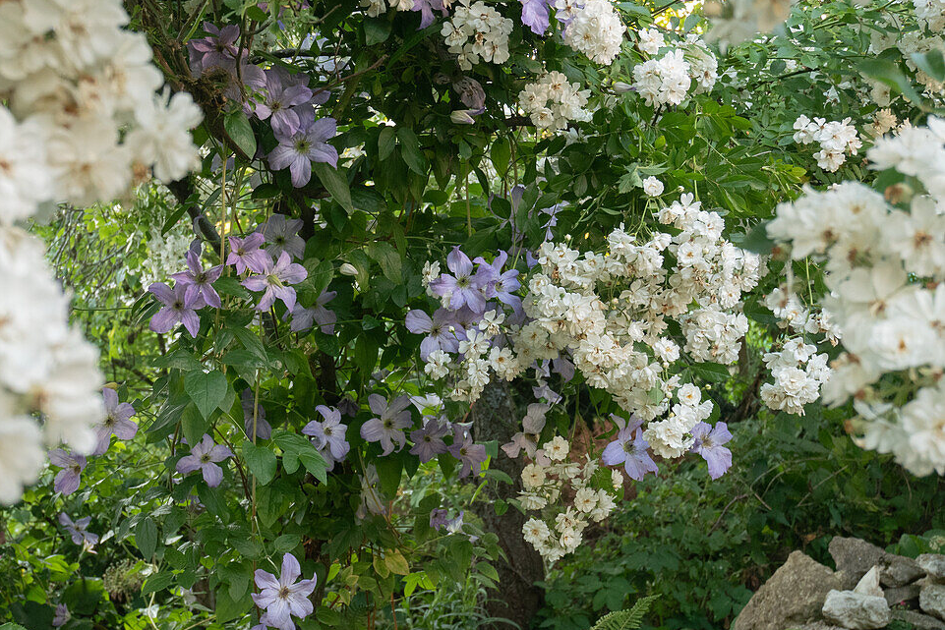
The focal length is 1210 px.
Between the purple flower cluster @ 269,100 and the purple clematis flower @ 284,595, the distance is 3 ft.
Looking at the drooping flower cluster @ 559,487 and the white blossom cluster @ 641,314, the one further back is the drooping flower cluster.
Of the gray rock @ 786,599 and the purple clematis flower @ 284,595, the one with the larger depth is the gray rock.
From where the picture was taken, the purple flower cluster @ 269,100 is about 6 ft away.
